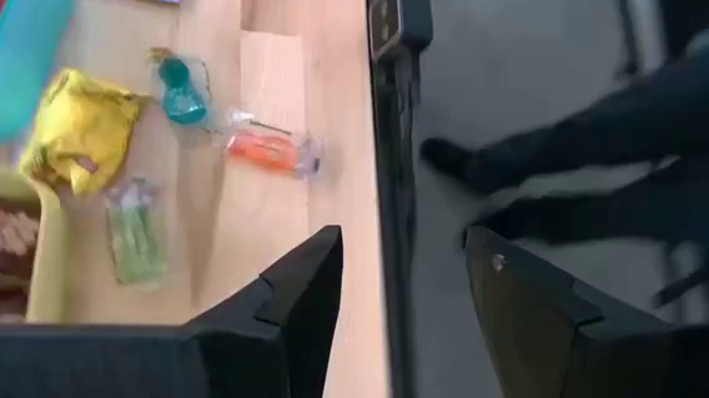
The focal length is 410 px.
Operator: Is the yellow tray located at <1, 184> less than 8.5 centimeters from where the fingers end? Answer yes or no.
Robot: No
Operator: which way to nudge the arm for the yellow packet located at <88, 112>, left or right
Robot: left
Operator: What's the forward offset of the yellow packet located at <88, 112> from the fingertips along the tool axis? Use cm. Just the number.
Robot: 12.4
